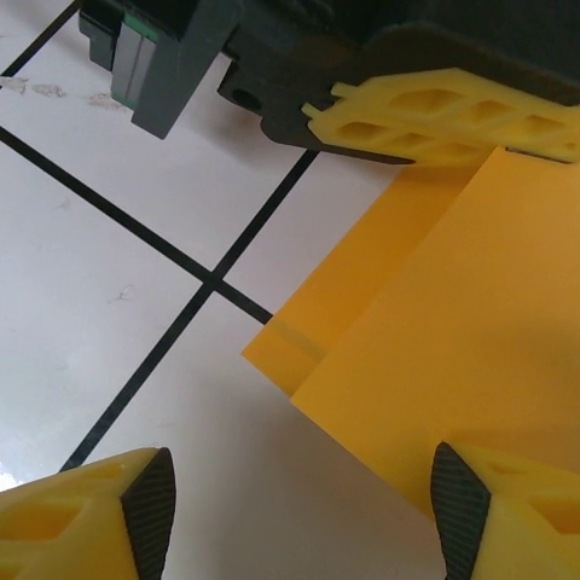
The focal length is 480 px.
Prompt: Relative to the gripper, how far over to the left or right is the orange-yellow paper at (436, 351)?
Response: Right by 2.8 centimeters.

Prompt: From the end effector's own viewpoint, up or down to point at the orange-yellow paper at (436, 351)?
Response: Up.

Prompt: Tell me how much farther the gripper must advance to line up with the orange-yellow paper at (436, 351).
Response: 1.7 centimeters.

